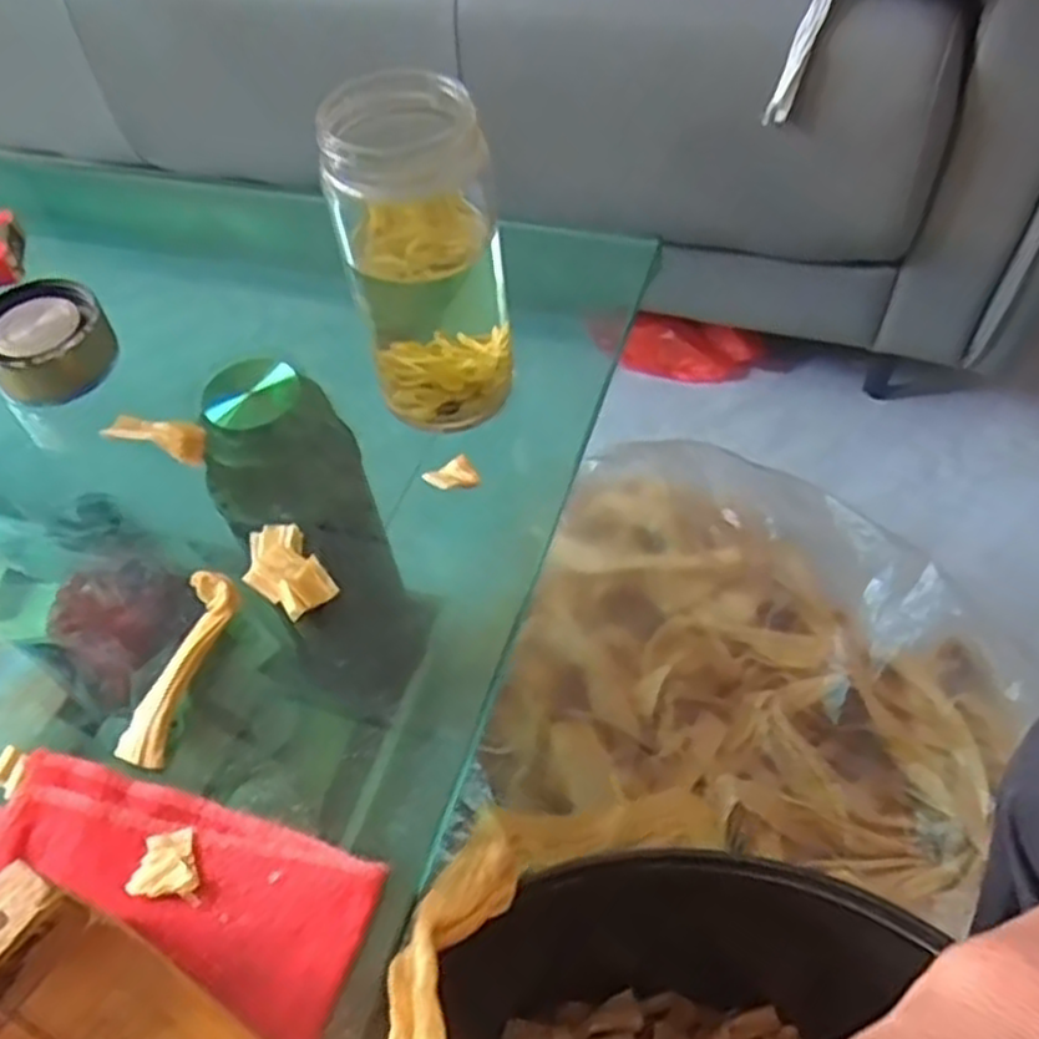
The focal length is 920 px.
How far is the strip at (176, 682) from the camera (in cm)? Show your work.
Edges: (222, 573), (136, 767)
True size ~ 8.9 cm
Apparent size = sqrt((222 - 136)**2 + (767 - 573)**2) = 212 px
Depth = focal length * true size / apparent size = 920 * 8.9 / 212 = 38.6 cm
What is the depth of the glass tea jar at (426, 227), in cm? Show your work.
Edges: (391, 69), (440, 431)
True size ~ 16.6 cm
Apparent size = sqrt((440 - 391)**2 + (431 - 69)**2) = 365 px
Depth = focal length * true size / apparent size = 920 * 16.6 / 365 = 41.8 cm
